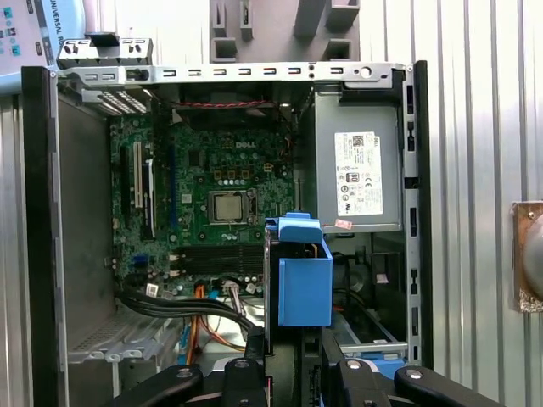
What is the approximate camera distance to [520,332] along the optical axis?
1.582ft

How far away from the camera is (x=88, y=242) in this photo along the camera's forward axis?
389mm

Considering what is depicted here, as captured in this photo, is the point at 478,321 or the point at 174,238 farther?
the point at 478,321

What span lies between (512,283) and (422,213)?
296 mm

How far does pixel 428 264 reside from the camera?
0.303 meters

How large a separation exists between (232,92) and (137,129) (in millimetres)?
198

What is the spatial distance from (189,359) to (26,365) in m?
0.256

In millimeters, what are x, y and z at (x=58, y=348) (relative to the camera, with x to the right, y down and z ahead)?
(-192, 127, 297)

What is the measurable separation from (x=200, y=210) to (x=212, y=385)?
0.355 metres

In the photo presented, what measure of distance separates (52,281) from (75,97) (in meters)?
0.187

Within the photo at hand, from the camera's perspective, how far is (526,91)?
0.473 m

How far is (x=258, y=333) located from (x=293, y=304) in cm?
2.9

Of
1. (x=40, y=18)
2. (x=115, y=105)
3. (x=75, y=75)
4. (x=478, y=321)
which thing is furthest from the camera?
(x=478, y=321)

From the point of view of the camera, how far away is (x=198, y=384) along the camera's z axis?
10.2 cm

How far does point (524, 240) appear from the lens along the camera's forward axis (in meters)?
0.467

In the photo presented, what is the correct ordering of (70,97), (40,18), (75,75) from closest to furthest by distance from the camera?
1. (75,75)
2. (70,97)
3. (40,18)

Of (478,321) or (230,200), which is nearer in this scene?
(230,200)

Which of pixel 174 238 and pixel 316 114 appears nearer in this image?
pixel 316 114

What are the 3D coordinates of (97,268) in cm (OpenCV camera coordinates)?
(-21.4, 7.5, 40.8)

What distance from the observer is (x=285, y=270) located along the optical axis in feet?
0.394

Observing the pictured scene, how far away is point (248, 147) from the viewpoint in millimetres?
451

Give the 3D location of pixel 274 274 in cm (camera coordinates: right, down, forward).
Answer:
(0.1, 2.5, 12.6)

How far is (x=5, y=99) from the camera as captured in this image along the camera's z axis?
458 mm
